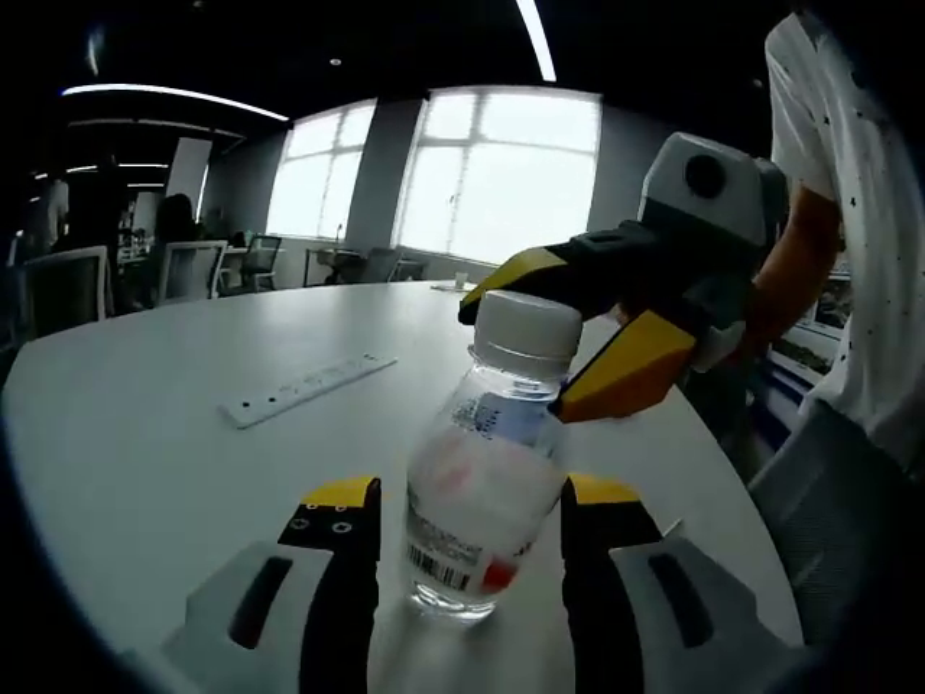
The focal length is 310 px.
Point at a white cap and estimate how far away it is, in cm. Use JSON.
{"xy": [528, 336], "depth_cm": 8.0}
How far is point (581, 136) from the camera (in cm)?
206.8
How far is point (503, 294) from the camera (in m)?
0.090
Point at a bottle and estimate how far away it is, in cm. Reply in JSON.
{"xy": [486, 477], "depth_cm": 8.3}
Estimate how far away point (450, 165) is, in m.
2.518
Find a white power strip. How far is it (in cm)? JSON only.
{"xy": [255, 408], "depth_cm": 26.4}
